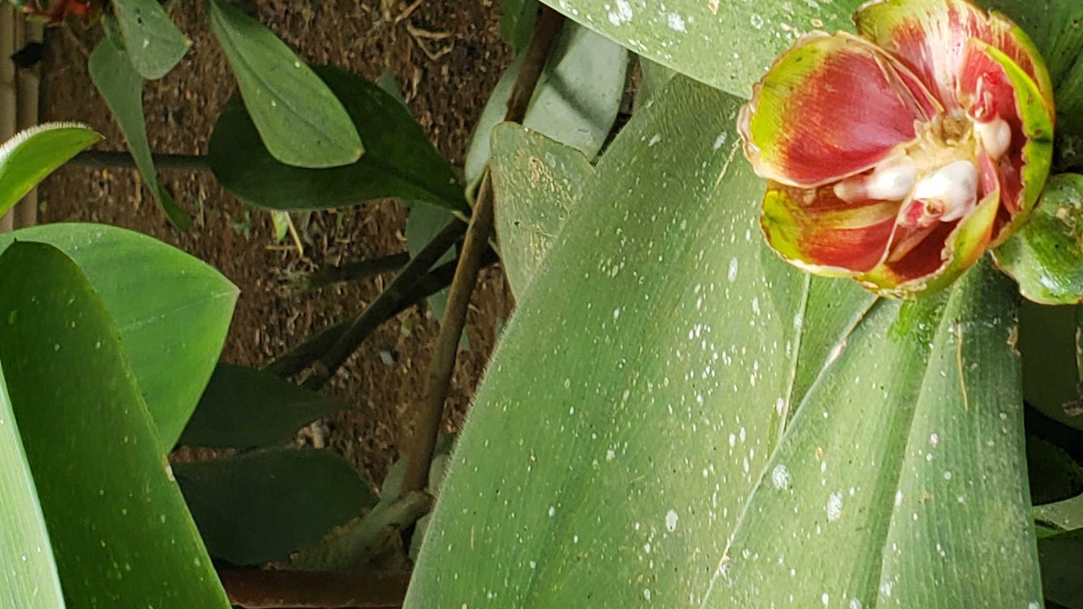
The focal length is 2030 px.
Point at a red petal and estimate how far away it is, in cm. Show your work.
Pixel: (831, 111)
Endpoints: (744, 145), (917, 80)
Apparent size = sqrt((917 - 744)^2 + (145 - 80)^2) = 185 px
Actual size ≈ 3.4 cm
Depth = focal length * actual size / apparent size = 2030 * 3.4 / 185 = 37.3 cm
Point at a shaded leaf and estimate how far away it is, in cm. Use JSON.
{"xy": [284, 94], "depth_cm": 86.1}
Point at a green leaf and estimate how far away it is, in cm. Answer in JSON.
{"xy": [146, 601], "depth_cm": 45.1}
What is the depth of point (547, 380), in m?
0.463
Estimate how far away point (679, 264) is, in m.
0.448
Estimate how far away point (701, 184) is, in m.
0.451
